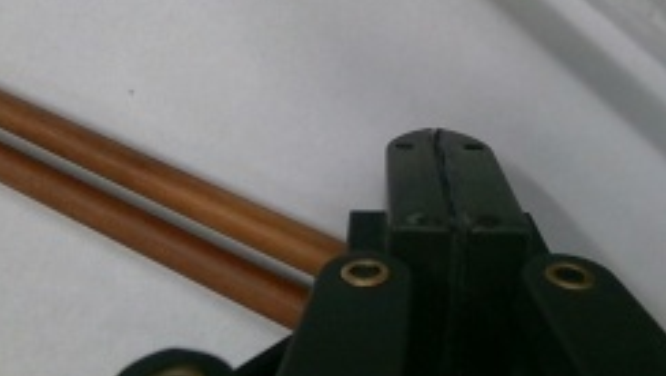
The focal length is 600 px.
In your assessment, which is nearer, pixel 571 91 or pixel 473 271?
pixel 473 271

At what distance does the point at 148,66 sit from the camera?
0.121 meters

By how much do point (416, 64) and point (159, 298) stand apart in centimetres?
6.5

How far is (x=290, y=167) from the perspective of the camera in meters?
0.114

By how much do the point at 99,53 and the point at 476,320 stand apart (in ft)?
0.301

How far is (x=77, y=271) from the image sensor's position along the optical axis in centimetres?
11.2

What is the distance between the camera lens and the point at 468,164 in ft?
0.279

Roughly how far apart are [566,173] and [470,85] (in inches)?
0.98

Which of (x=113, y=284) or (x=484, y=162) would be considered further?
(x=113, y=284)

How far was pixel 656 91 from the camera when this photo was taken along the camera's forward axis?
0.112 metres

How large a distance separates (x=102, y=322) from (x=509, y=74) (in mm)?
89

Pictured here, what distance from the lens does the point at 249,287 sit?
0.096 m

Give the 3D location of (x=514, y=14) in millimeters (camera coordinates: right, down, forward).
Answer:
(38, -36, 118)

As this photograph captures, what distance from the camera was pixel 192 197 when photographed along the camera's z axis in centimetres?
11.2

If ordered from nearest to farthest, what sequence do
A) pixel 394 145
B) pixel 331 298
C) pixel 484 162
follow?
1. pixel 331 298
2. pixel 484 162
3. pixel 394 145

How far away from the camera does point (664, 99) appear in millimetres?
112

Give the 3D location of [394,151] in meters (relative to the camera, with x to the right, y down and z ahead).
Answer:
(0.010, -0.006, 0.098)

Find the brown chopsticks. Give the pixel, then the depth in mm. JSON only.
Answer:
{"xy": [55, 129], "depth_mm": 118}
